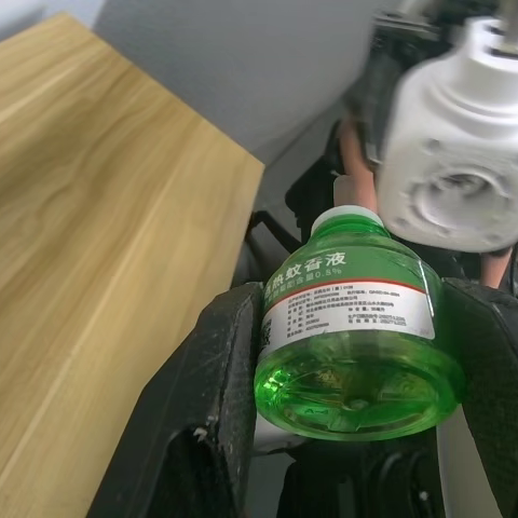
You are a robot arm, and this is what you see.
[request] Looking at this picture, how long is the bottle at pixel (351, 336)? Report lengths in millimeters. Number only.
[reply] 51
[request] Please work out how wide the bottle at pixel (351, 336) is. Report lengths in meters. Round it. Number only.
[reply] 0.04
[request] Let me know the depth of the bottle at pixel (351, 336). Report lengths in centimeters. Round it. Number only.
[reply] 7
